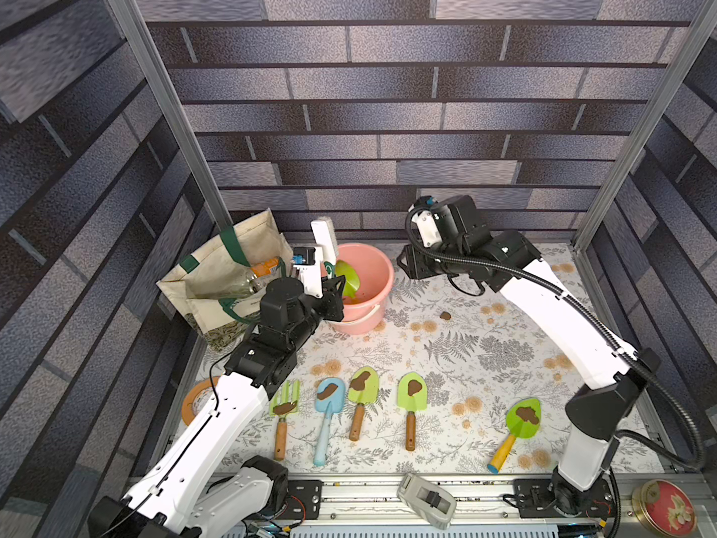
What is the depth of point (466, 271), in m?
0.548
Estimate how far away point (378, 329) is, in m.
1.013
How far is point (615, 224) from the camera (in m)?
1.097
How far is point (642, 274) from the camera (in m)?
0.963
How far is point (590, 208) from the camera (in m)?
1.157
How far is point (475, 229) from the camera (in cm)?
55.2
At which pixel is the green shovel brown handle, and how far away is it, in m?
(412, 389), 0.909 m
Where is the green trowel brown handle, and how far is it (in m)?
(363, 387), 0.911 m
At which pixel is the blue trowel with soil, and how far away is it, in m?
(330, 394), 0.894 m
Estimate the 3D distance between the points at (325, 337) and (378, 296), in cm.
23.6
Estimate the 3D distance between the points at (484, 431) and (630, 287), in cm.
59.1
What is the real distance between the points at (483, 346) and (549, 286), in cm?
53.3
